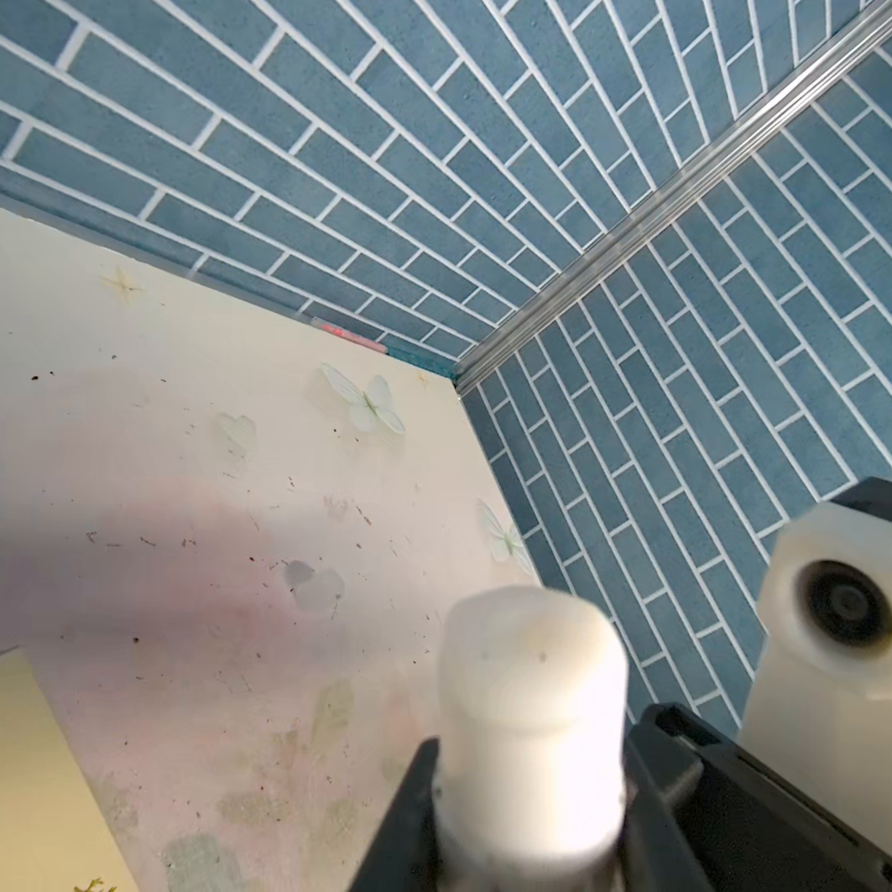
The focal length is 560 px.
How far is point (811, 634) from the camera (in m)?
0.13
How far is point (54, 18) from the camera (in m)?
0.36
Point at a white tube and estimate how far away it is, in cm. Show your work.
Location: (534, 659)
Endpoints: (440, 736), (621, 740)
Size in the image = √((621 - 440)² + (740 - 736)²) = 181 px
Real size ≈ 2.1 cm
Depth = focal length × real size / size in the image = 560 × 2.1 / 181 = 6.5 cm
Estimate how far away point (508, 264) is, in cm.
74.8
